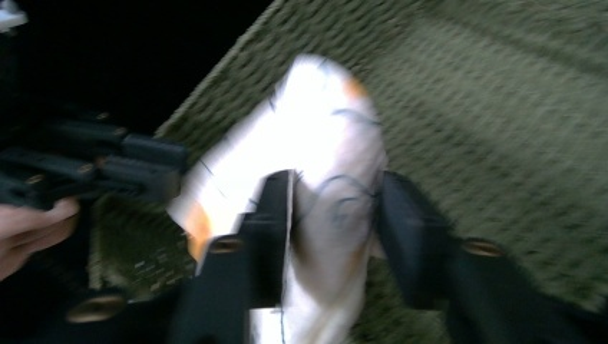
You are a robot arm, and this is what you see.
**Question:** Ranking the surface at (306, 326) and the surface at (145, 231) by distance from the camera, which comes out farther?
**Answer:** the surface at (145, 231)

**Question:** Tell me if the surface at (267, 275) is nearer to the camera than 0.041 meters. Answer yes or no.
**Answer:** no

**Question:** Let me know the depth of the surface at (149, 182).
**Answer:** 0.186 meters

